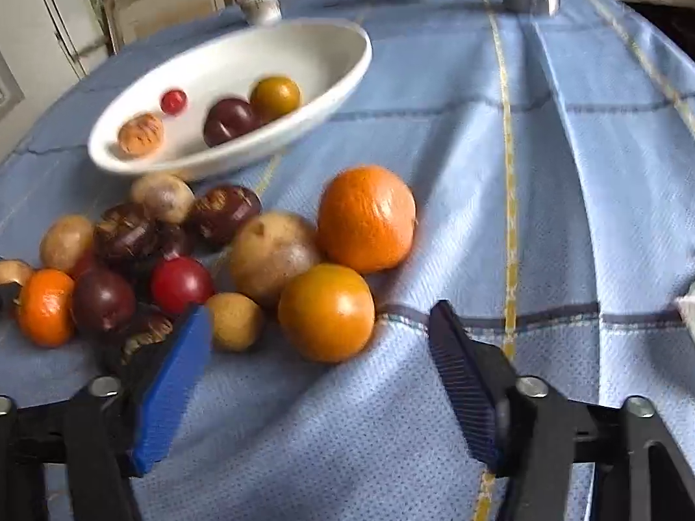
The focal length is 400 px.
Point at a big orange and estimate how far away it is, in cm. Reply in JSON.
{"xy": [366, 217], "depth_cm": 15.9}
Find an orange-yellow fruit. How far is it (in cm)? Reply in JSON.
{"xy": [327, 312], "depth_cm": 14.2}
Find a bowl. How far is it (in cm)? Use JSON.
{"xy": [319, 117], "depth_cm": 25.4}
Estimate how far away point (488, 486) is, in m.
0.099
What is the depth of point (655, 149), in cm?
18.2
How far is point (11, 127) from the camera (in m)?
1.134
